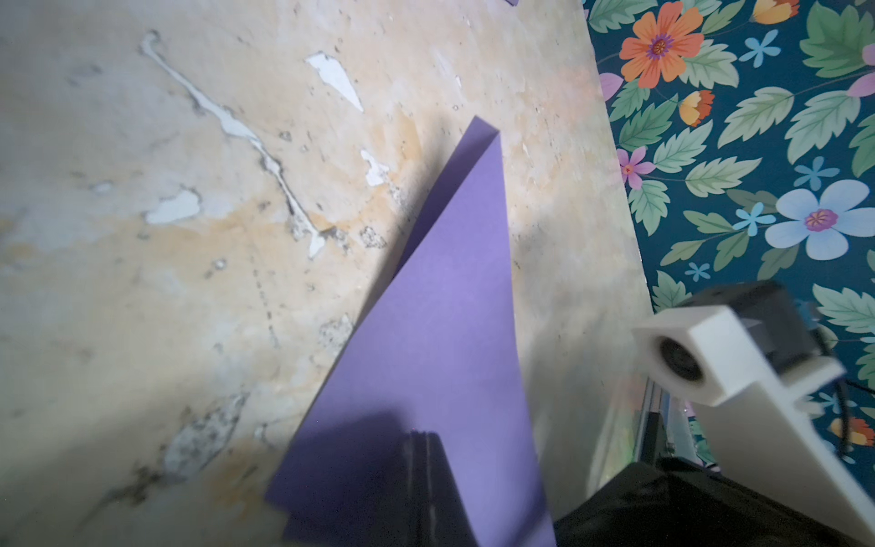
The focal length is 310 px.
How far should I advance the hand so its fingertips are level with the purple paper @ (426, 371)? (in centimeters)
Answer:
1.8 centimetres.
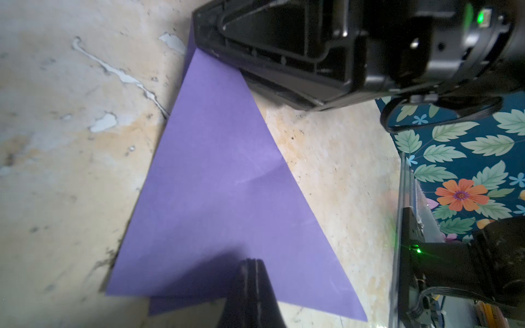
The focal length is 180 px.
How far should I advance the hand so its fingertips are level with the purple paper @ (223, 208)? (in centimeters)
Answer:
1.5 centimetres.
